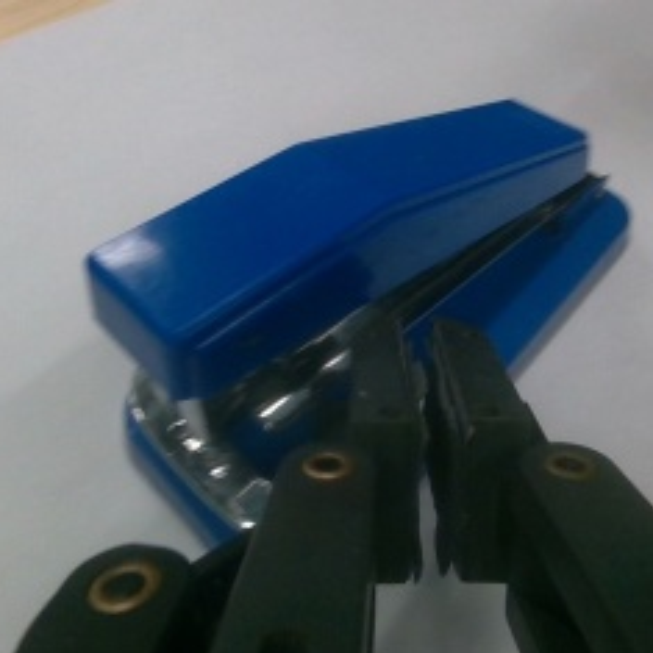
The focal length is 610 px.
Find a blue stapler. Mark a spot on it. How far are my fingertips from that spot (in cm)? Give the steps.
Where the fingertips would meet: pixel (407, 373), depth ≈ 11.4 cm
Blue stapler: pixel (409, 220), depth ≈ 9.8 cm
Ahead = object depth - fingertip depth = 9.8 - 11.4 = -1.6 cm
Right of the fingertips ≈ -0.1 cm
Down from the fingertips ≈ -2.6 cm
Total distance = √(ahead² + right² + down²) = √((-1.6)² + (-0.1)² + (-2.6)²) = 3.1 cm
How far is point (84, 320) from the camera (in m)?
0.148
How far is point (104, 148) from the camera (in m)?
0.191
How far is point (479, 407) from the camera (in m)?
0.076
